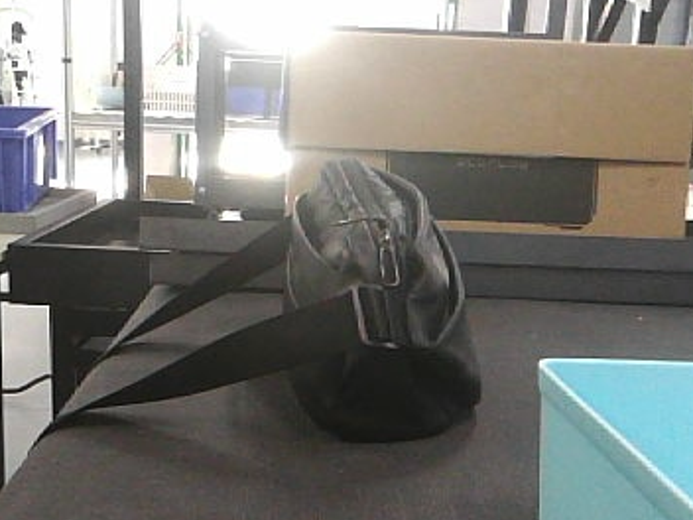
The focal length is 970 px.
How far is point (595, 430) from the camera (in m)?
0.404
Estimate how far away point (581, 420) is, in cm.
42.0
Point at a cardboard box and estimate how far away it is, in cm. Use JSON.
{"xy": [544, 136], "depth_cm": 113.9}
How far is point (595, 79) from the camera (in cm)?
113.0
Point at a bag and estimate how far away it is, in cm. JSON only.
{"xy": [371, 337], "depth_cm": 58.5}
